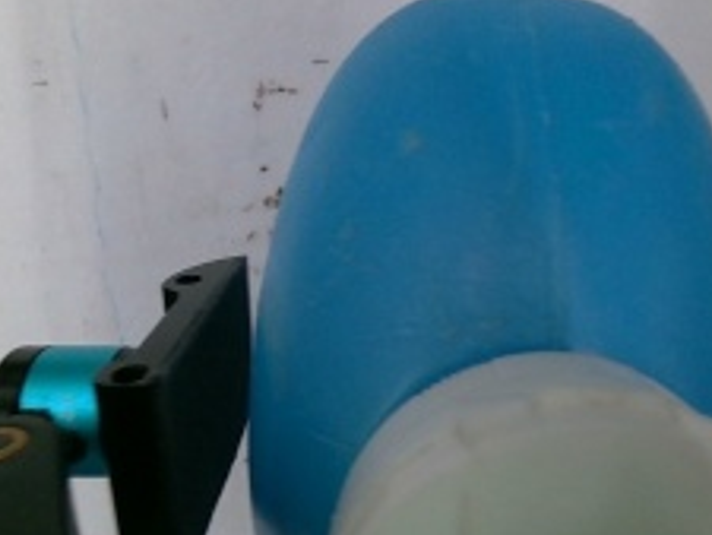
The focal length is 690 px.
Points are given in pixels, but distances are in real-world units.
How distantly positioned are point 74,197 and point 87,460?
0.162 meters

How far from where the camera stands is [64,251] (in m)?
0.231

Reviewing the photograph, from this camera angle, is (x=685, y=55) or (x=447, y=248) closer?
(x=447, y=248)

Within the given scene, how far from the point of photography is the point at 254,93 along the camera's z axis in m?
0.221

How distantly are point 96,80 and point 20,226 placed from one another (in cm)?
5.4

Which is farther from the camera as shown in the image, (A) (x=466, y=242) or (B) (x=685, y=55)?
(B) (x=685, y=55)

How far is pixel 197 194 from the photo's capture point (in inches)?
8.90

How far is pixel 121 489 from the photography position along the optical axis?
81 mm

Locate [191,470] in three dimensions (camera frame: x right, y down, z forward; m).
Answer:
(-0.020, 0.025, 0.086)

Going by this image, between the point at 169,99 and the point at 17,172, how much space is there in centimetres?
5.5

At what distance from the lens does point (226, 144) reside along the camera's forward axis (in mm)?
223

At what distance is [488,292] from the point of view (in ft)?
0.247

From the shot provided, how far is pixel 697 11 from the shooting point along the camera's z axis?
0.692ft

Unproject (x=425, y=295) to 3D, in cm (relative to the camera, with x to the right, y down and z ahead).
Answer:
(0.8, 0.3, 7.6)

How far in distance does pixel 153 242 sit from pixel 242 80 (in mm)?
60

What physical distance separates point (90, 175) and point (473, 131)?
0.176m

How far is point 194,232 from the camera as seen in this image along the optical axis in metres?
0.228

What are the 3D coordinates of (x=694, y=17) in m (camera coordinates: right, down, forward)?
(0.106, -0.078, 0.211)

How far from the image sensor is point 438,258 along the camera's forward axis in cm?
7.7

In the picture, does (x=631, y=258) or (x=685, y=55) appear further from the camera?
(x=685, y=55)

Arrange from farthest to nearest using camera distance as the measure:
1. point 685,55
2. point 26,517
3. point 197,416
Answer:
point 685,55
point 197,416
point 26,517

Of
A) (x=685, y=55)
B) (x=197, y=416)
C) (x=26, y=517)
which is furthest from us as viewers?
(x=685, y=55)
